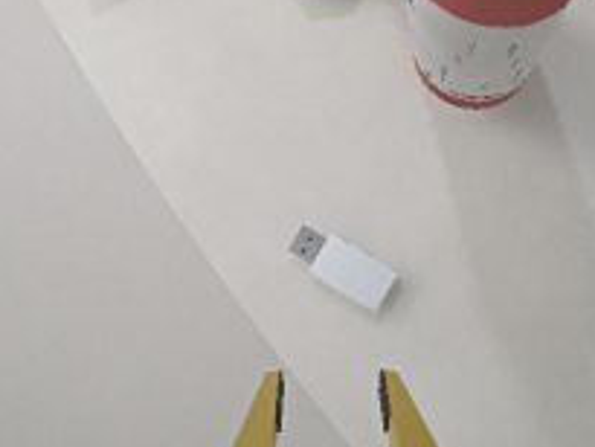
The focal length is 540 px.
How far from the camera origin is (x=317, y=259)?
0.696 feet

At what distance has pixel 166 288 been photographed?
0.237m

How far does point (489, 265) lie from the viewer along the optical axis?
0.204 meters

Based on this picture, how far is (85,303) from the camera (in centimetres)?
24.7

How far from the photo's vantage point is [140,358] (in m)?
0.240

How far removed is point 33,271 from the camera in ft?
0.839

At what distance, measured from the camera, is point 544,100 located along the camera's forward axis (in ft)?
0.654

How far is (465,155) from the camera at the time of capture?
0.678ft

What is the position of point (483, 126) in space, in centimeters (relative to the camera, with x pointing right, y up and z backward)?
(7.4, 3.8, -20.5)
